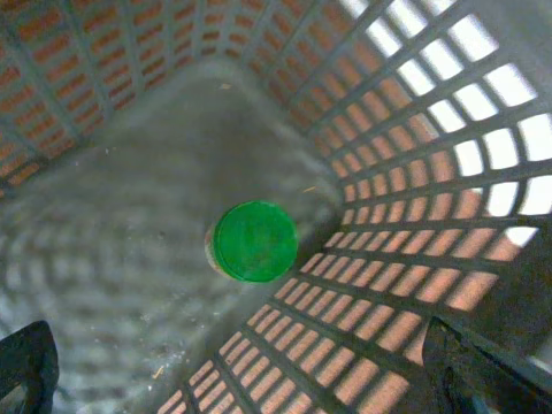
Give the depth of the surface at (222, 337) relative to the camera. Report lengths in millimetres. 350 mm.
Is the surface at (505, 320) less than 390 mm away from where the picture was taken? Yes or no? Yes.
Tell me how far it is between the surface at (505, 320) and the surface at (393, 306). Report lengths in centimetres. 6.7 cm.
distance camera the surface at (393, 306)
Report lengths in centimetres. 23.8 cm.
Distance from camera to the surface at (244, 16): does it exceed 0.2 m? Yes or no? Yes.
